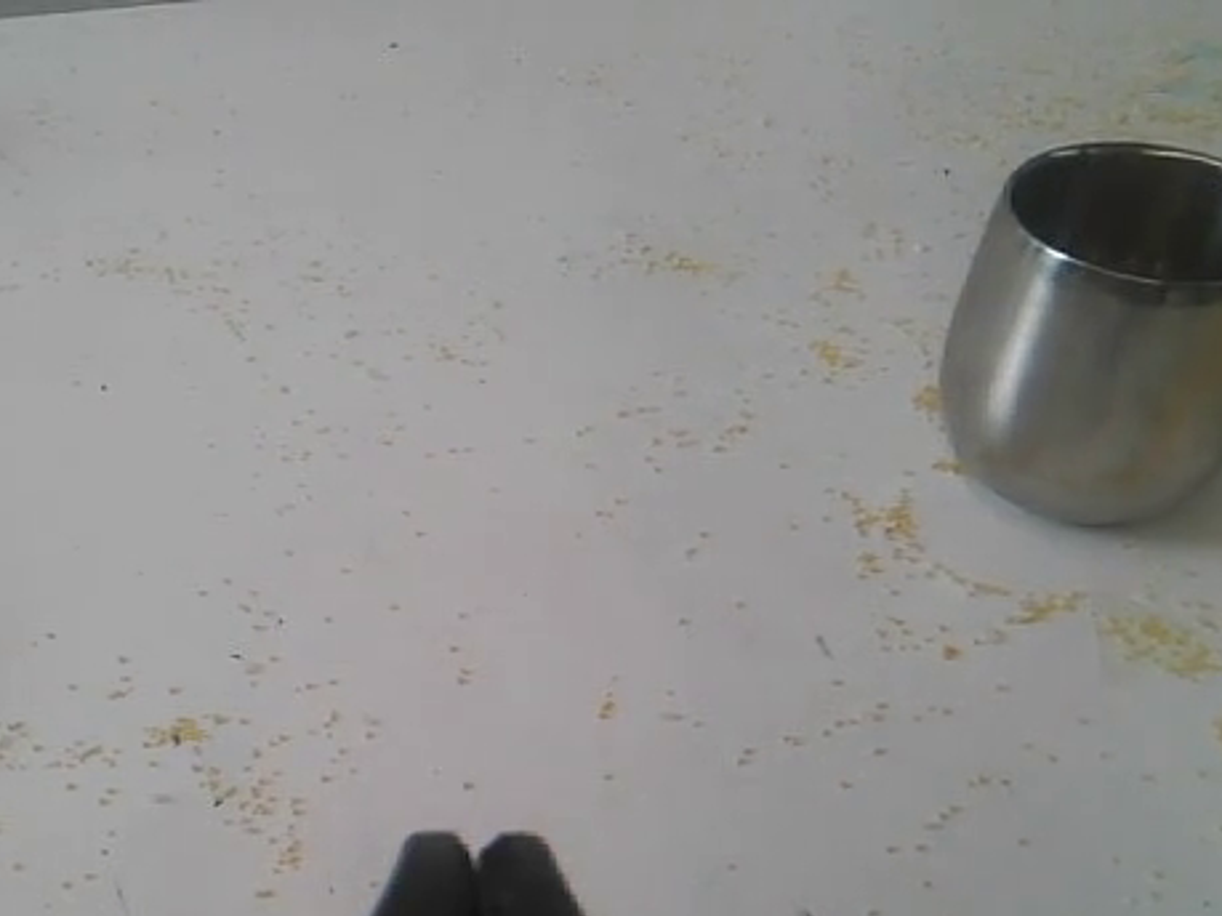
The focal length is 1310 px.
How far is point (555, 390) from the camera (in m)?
0.40
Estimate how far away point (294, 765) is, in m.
0.30
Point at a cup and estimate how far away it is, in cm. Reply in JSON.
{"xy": [1130, 299], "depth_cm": 29.1}
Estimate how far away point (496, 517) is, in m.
0.36
